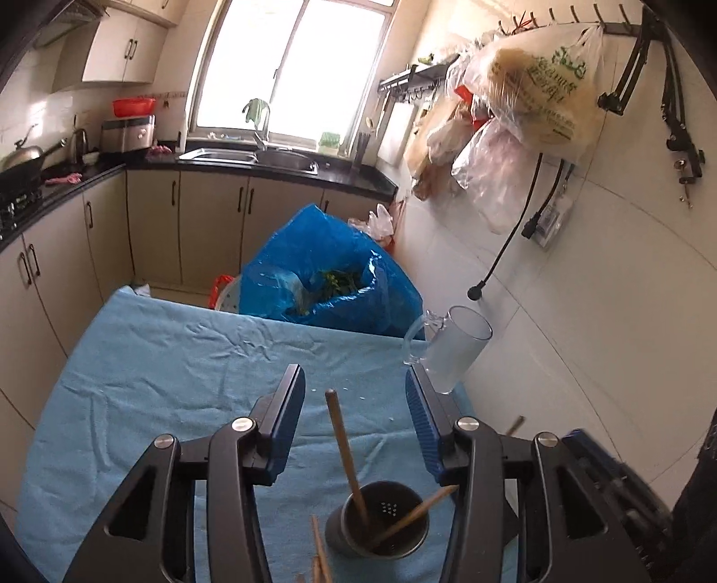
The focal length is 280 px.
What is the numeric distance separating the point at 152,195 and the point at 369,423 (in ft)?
4.781

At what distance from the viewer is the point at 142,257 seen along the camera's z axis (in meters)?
1.249

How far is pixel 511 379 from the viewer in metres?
0.497

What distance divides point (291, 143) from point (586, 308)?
6.010 ft

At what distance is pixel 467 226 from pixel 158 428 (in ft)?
2.689

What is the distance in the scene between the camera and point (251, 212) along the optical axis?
4.054 feet

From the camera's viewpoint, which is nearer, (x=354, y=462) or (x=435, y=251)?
(x=354, y=462)

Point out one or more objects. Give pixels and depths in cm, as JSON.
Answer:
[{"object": "dark round cup", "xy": [379, 522], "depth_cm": 21.3}, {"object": "chopstick", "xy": [344, 453], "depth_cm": 18.1}, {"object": "blue cloth", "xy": [179, 358], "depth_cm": 35.3}]

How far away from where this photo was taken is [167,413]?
0.279 m

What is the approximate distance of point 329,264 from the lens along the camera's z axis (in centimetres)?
75.3

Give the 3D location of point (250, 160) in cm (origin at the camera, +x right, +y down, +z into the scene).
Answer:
(-54.6, -71.9, 121.7)

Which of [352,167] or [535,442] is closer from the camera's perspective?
[535,442]

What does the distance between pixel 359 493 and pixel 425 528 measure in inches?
3.00

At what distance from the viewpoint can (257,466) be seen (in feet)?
0.206

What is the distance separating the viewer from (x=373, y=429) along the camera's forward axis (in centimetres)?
36.7

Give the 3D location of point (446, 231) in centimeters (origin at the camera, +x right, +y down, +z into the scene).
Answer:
(28.5, -21.7, 82.2)

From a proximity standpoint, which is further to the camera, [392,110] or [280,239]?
[392,110]

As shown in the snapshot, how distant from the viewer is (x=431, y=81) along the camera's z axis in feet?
2.935
